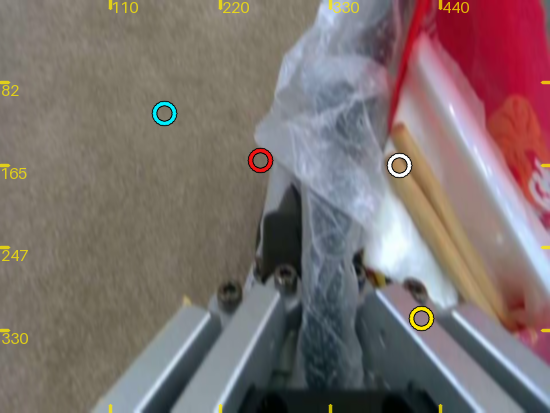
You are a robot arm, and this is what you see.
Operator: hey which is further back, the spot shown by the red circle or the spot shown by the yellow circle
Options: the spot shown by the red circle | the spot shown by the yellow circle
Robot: the spot shown by the red circle
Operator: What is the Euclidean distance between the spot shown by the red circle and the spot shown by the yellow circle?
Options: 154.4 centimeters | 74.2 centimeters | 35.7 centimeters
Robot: 35.7 centimeters
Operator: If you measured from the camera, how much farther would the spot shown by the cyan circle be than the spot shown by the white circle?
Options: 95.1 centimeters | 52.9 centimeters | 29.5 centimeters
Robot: 29.5 centimeters
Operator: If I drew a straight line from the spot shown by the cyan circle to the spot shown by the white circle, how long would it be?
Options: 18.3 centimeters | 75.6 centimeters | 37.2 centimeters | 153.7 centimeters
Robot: 37.2 centimeters
